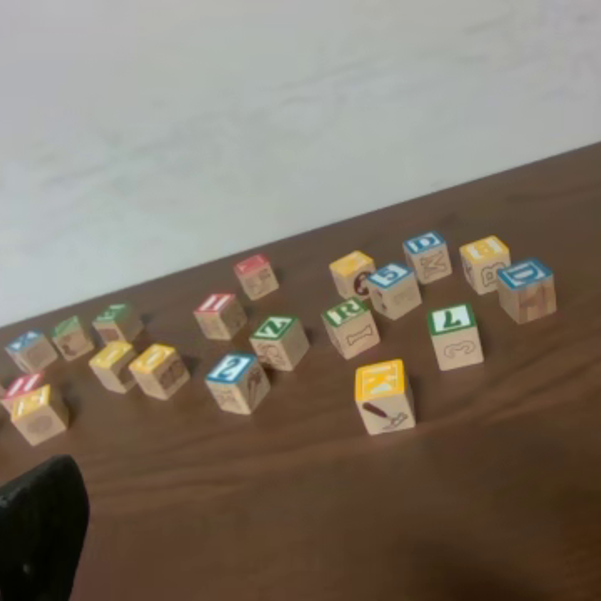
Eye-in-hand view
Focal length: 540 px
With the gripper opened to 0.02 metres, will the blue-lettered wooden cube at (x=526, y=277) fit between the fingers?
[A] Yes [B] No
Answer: [B]
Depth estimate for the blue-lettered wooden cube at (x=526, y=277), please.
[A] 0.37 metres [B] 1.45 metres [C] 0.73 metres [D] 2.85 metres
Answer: [A]
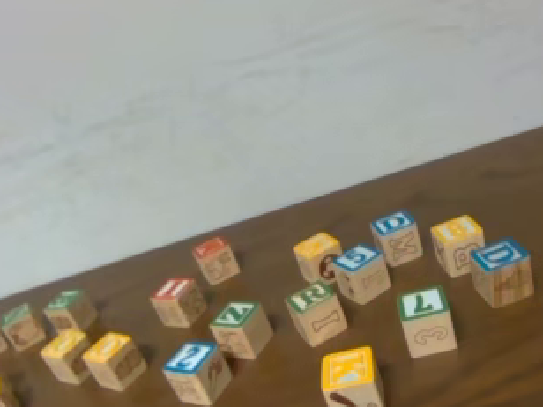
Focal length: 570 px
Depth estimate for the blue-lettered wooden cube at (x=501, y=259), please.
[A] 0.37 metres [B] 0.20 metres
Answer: [A]
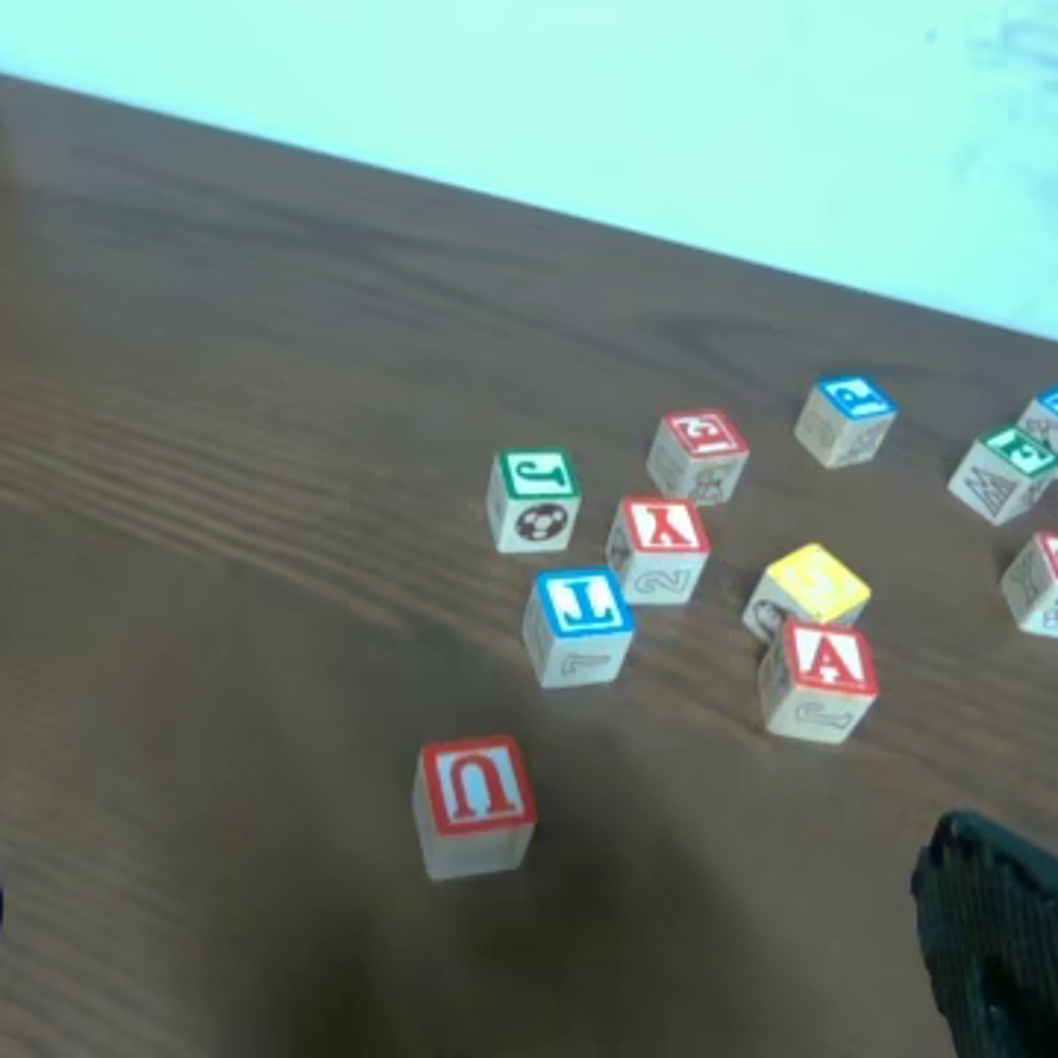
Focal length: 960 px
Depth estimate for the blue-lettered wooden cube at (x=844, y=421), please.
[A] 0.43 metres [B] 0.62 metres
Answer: [A]
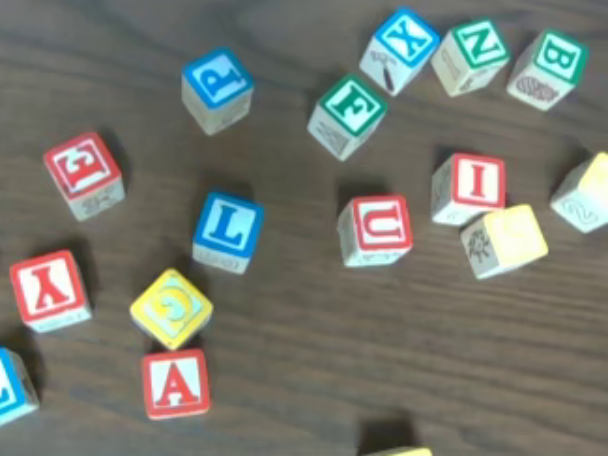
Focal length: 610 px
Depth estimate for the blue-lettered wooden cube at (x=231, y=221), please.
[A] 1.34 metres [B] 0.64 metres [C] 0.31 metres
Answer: [C]
